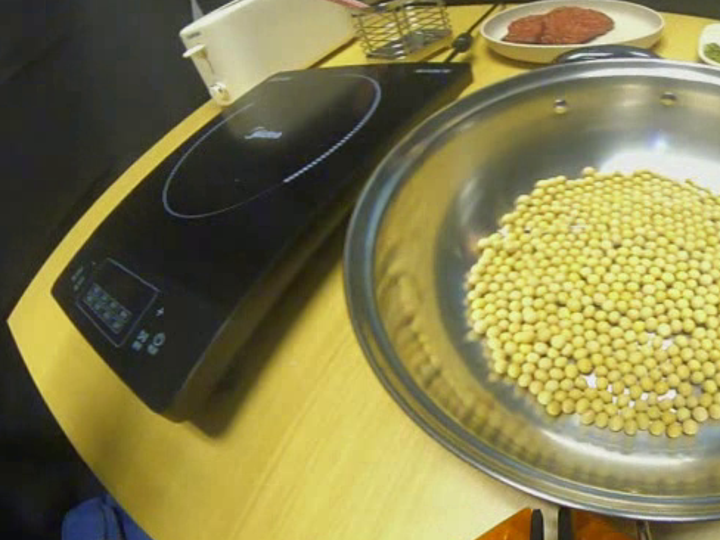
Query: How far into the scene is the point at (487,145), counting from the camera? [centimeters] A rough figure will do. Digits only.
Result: 25
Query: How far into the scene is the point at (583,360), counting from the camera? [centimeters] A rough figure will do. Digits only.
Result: 18
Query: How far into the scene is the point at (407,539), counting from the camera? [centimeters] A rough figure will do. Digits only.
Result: 18
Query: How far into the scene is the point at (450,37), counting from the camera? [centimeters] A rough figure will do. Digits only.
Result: 51
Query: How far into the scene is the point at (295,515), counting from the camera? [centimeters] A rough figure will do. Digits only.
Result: 21
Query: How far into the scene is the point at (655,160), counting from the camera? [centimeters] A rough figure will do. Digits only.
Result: 24
